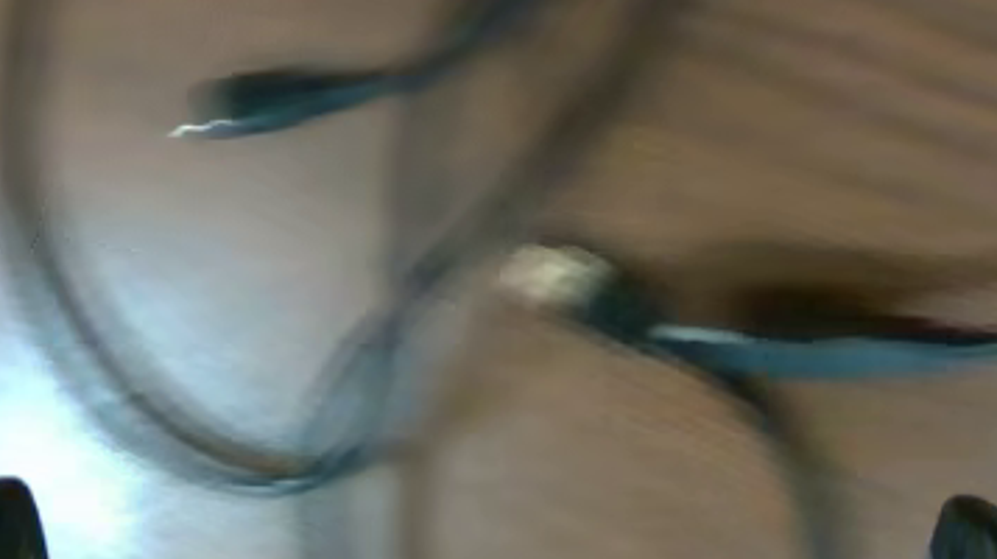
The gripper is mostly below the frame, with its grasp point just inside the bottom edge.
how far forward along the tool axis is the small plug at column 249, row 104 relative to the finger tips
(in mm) ~171 mm
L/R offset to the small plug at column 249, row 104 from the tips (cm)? Left 6.9 cm
